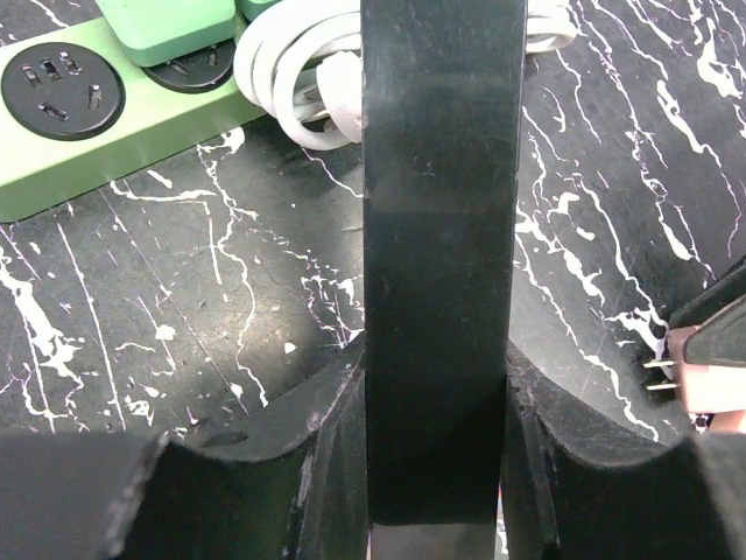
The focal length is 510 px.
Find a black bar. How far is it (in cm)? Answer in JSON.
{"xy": [444, 55], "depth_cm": 9.1}
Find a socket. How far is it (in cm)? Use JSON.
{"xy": [22, 177], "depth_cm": 17.2}
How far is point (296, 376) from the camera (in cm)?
21.6
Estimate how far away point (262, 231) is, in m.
0.221
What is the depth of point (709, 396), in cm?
25.5
